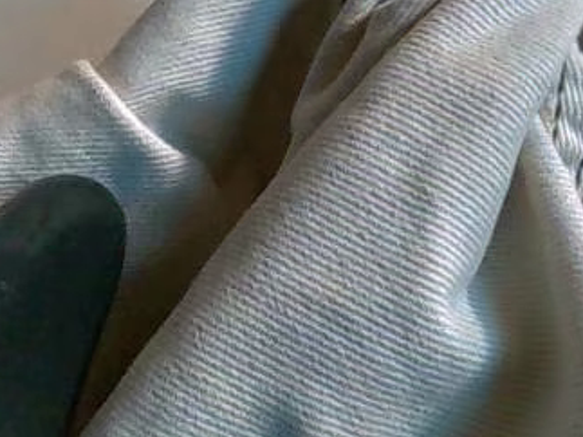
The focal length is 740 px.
| camera range to the surface at 152,29 | 107 mm |
| camera range to the surface at 571,432 | 69 mm |
| camera range to the surface at 430,351 | 73 mm |
| camera range to the surface at 35,286 | 74 mm |
| camera range to the surface at 491,195 | 75 mm |
